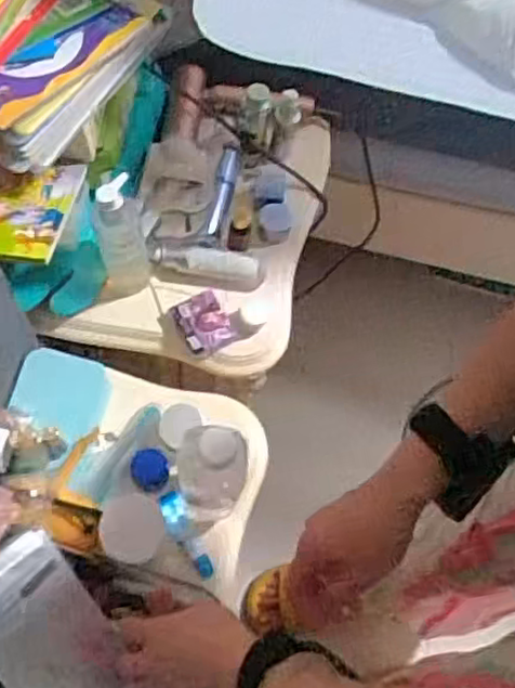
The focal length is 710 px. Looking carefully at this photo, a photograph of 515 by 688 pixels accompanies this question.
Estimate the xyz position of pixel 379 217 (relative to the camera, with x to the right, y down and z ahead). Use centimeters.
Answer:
(20.3, -21.5, 119.5)

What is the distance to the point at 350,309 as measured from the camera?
1318 mm

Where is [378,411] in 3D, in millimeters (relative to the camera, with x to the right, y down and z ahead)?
(224, 120, 1382)

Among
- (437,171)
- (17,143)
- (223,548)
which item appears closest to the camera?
(17,143)

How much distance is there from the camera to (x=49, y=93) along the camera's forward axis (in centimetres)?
66.2

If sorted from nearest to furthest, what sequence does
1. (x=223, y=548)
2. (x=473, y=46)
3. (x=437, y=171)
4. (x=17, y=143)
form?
(x=17, y=143), (x=223, y=548), (x=473, y=46), (x=437, y=171)

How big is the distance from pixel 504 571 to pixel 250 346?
34.5cm

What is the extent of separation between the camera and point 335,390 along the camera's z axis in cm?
136.5

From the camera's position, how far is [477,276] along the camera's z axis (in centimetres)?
130.4

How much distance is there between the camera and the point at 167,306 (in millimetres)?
846

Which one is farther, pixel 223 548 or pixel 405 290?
pixel 405 290

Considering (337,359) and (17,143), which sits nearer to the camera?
(17,143)

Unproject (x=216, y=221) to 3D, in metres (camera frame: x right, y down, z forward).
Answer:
(-0.050, -0.151, 0.860)

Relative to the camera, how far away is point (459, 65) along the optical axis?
1005 millimetres

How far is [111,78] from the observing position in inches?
28.18

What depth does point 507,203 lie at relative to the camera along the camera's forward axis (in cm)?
114.9

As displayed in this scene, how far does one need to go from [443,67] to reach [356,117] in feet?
0.454

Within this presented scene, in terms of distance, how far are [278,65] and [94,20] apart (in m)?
0.336

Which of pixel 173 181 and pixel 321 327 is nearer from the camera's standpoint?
pixel 173 181

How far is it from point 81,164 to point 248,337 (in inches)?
10.98

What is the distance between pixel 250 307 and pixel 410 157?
0.422 meters

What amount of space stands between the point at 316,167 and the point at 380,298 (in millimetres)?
430

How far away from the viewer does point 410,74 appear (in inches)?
39.56
